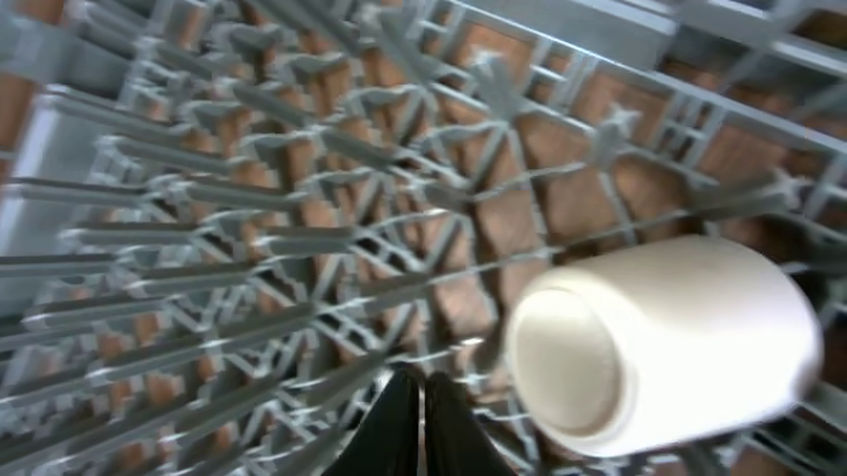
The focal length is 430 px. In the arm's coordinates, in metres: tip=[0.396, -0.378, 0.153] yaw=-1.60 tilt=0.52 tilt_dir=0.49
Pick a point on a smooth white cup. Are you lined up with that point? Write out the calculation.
Smooth white cup: pixel (663, 336)
Spot straight below the gripper: (493, 305)
Gap right in the picture: about 0.062 m
Gap up in the picture: about 0.006 m (measured parallel to the ground, though from here the point appears below the landing spot)
Picture right, in the arm's axes = (cos(yaw), sin(yaw)) = (cos(-1.60), sin(-1.60)) = (-0.029, -1.000)
Picture up, in the arm's axes = (-sin(yaw), cos(yaw)) = (1.000, -0.029)
Move = gap right * picture right + gap up * picture up = 0.062 * (-0.029, -1.000) + 0.006 * (1.000, -0.029) = (0.004, -0.062) m
Target = tip + move = (0.396, -0.378) + (0.004, -0.062) = (0.400, -0.440) m
Length of the move = sqrt(0.004^2 + (-0.062)^2) = 0.062 m
Lined up (within 0.02 m)? 0.062 >= 0.02, so no
